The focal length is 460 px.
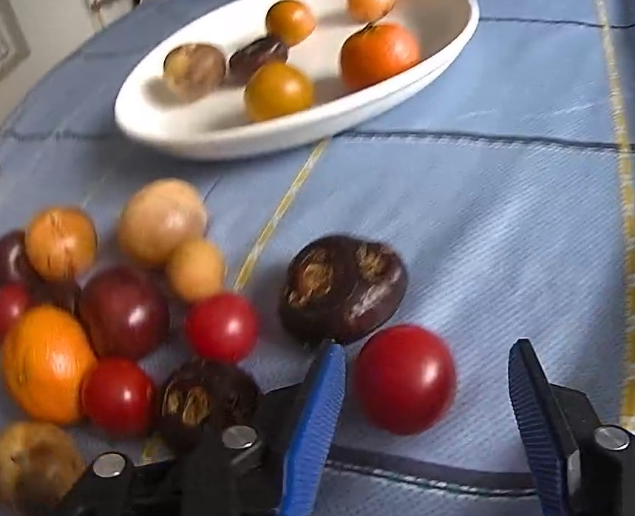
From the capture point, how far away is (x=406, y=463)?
12.9 centimetres

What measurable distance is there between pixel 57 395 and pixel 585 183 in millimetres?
241

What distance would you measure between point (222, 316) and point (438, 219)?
0.10 metres

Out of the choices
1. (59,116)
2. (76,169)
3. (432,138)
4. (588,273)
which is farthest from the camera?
(59,116)

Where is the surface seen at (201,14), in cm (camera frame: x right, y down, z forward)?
(-16.5, -30.3, 51.4)

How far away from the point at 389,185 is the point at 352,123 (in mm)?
40

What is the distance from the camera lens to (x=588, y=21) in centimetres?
27.8

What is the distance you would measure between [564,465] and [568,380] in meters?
0.07

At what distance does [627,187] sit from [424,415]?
0.14 m

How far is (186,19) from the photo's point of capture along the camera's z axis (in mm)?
516

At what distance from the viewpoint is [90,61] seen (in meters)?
0.52

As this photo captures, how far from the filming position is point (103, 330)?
165mm

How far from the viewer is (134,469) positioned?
7.6cm

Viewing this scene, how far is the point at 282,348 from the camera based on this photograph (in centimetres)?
17.0

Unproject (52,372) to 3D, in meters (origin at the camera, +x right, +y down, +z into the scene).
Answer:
(-0.106, 0.044, 0.153)

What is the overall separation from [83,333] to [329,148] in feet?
0.51

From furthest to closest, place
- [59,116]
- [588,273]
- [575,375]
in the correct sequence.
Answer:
1. [59,116]
2. [588,273]
3. [575,375]

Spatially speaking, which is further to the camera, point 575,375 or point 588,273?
point 588,273

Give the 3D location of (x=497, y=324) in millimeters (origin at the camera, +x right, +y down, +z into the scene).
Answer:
(63, 24, 150)

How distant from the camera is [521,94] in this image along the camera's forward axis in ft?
0.76

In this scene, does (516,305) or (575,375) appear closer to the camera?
(575,375)

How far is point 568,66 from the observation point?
241 millimetres
